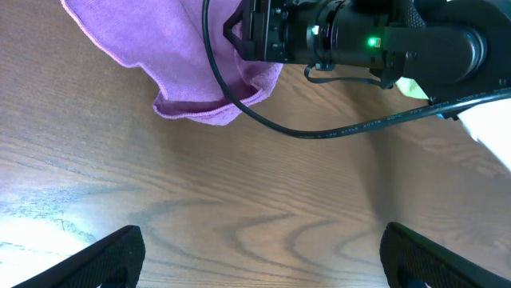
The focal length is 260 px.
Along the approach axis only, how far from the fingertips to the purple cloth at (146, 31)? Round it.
10 inches.
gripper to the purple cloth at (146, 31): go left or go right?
Left.
